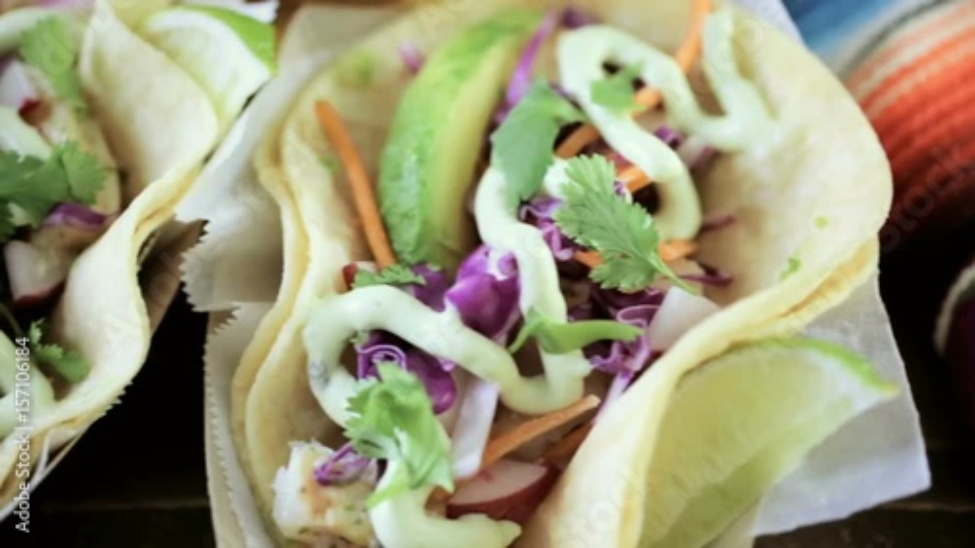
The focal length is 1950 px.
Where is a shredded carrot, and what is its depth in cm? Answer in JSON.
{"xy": [357, 182], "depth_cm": 43.4}
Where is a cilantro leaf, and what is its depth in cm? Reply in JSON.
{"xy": [400, 431], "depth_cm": 37.0}
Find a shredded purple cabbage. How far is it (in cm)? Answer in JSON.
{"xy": [410, 363], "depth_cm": 39.4}
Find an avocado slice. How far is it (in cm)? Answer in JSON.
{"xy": [445, 139], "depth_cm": 42.7}
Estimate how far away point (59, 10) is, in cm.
44.8
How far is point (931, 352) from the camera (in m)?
0.451
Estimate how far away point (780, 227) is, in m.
0.427
